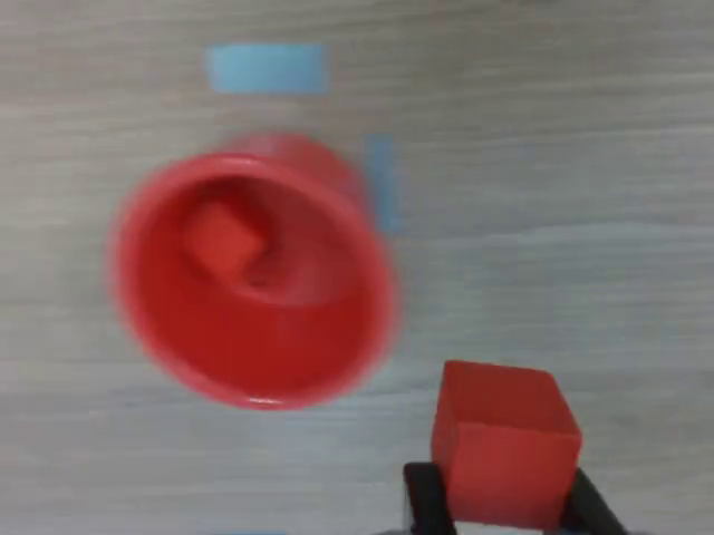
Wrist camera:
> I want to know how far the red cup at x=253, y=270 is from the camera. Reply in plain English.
Roughly 0.297 m from the viewpoint.
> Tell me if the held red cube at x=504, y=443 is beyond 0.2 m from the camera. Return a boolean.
false
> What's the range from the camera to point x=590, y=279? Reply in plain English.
0.299 m.
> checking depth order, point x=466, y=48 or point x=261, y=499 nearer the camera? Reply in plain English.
Going with point x=466, y=48.
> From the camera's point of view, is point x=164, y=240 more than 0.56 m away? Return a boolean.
false
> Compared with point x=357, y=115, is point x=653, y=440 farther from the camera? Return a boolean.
true
